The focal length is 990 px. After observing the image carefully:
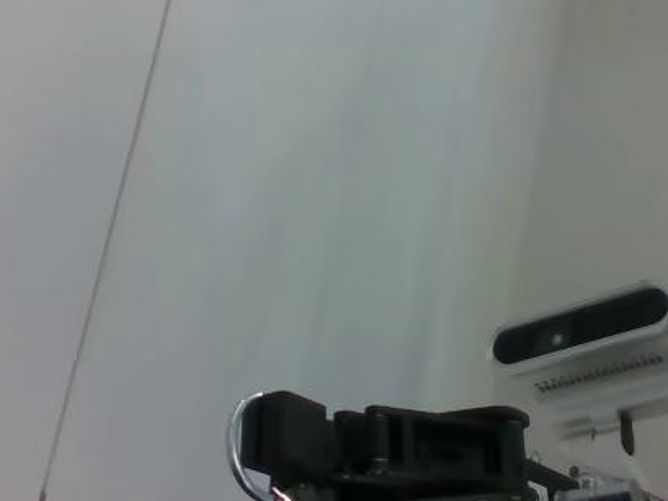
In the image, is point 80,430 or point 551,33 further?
point 551,33

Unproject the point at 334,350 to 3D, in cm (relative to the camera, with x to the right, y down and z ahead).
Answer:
(0.0, 9.8, 97.8)

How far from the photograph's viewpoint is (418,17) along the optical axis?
1026mm

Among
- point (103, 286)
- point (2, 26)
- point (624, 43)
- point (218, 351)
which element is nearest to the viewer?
point (2, 26)

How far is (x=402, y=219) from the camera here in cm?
107.4

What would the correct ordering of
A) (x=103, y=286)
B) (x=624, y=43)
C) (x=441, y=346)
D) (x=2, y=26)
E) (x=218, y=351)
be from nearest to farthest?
(x=2, y=26) < (x=103, y=286) < (x=218, y=351) < (x=441, y=346) < (x=624, y=43)

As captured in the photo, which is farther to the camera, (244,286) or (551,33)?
(551,33)

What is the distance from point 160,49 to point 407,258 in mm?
510

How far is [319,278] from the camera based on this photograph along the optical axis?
92.2cm

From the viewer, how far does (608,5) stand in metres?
1.550

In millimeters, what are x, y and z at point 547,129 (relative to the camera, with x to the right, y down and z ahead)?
(330, -187, 1536)

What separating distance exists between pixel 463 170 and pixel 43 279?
714 mm

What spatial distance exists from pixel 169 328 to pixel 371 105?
346 millimetres

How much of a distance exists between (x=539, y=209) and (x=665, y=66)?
284 mm

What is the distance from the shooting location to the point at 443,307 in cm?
124.3

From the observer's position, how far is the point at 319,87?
860 millimetres

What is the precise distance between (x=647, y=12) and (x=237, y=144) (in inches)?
38.89

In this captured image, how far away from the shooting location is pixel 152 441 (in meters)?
0.731

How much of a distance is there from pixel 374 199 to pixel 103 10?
0.448 meters

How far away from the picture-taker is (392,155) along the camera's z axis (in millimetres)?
1023

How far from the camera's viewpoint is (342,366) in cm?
100.1

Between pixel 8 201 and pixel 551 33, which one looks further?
pixel 551 33

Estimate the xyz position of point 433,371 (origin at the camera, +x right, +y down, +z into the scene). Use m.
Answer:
(0.125, 0.152, 1.250)
